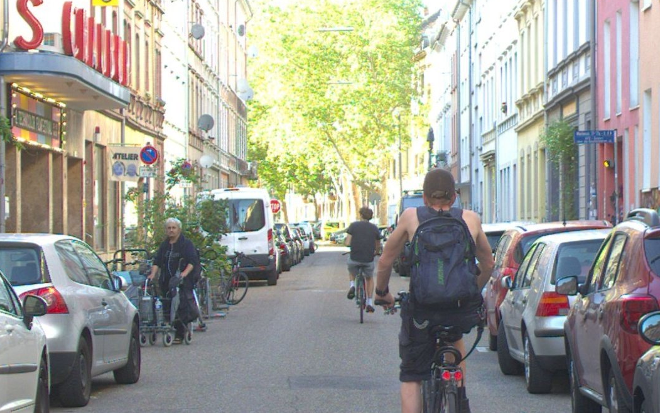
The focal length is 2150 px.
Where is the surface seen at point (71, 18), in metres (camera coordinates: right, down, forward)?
(-5.36, -3.86, 44.91)

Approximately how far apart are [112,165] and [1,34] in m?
18.9

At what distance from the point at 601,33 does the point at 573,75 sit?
6822 millimetres

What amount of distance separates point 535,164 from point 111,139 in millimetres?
22252

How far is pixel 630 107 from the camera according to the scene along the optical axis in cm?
4614

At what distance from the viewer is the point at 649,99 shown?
138 ft

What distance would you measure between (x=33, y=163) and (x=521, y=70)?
38.0 meters

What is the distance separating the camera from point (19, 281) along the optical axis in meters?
14.4

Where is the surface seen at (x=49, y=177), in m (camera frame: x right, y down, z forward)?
(-5.85, -0.60, 45.06)

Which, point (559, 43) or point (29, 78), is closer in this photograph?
point (29, 78)

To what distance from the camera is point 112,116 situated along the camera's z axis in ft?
175

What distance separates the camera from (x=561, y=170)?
6198cm

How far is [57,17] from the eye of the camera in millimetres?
43089

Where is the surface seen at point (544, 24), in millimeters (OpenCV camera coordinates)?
(6762, -5702, 67716)

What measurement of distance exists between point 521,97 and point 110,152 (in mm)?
27557

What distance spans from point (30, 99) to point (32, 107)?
0.82ft

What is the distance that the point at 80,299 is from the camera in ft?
58.9

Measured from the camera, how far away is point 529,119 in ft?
242

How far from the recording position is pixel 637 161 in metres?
46.2
